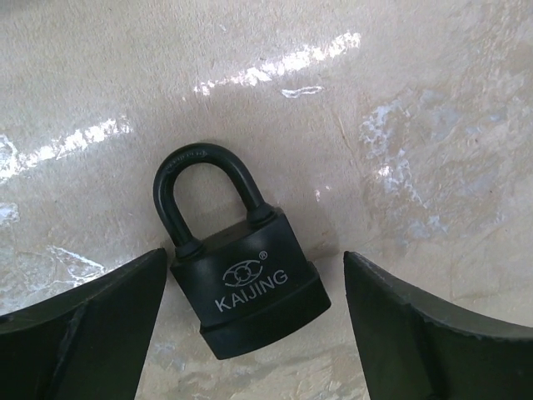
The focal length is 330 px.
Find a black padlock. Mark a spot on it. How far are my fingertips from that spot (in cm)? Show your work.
Where the fingertips would meet: at (253, 256), depth ~ 14.8 cm
Black padlock: at (251, 285), depth ~ 13.2 cm
Ahead = object depth - fingertip depth = 13.2 - 14.8 = -1.6 cm
Right of the fingertips ~ 0.0 cm
Down from the fingertips ~ 0.9 cm
Straight-line distance = sqrt(ahead**2 + right**2 + down**2) = sqrt((-1.6)**2 + 0.0**2 + 0.9**2) = 1.8 cm
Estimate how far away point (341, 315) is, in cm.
17.3
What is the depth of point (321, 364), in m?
0.18
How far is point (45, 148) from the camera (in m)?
0.13
